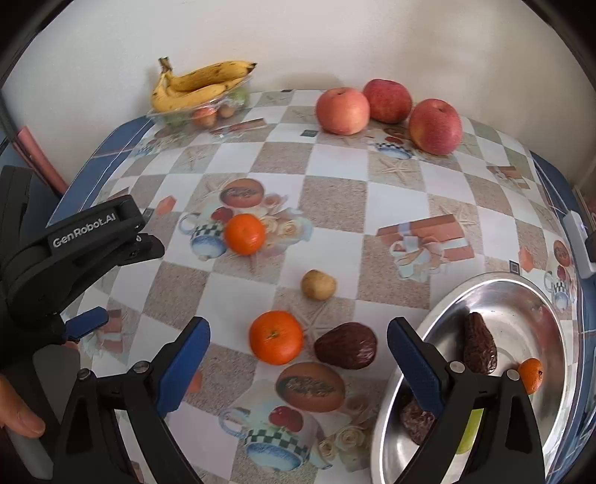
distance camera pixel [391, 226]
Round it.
The picture puts pixel [391, 226] at a depth of 21 centimeters.
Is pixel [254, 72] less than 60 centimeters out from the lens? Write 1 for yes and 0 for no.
1
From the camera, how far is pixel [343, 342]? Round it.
The depth of pixel [343, 342] is 14 centimeters.
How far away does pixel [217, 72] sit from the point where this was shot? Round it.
Seen from the camera, pixel [217, 72] lies at a depth of 27 centimeters.
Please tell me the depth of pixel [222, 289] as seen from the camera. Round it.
From the viewpoint of this photo, pixel [222, 289] is 20 centimeters away.
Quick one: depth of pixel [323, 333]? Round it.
The distance from the camera to pixel [323, 333] is 18 centimeters.
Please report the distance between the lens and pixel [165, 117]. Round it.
Along the camera's viewing axis, pixel [165, 117] is 31 centimeters out.
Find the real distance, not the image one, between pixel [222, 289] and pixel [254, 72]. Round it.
The distance from pixel [222, 289] to pixel [254, 72] is 43 centimeters.
